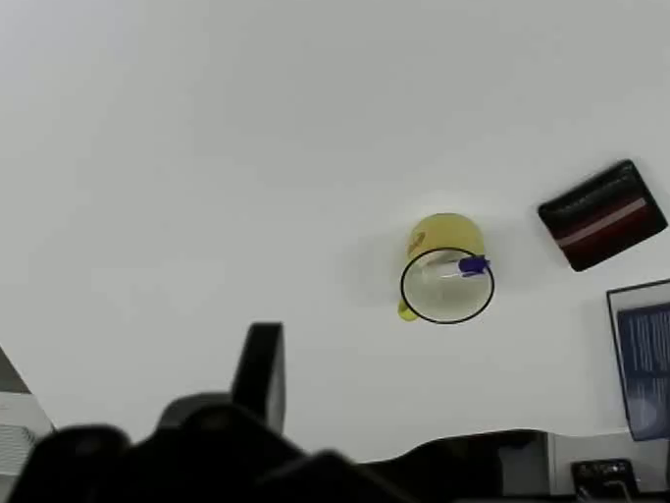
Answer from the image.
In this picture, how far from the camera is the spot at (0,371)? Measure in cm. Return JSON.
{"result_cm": 141.5}
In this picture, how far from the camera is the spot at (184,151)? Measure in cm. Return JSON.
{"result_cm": 79.1}
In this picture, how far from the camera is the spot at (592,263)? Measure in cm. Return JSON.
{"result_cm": 78.0}
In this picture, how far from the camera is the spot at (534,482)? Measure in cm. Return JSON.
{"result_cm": 121.5}
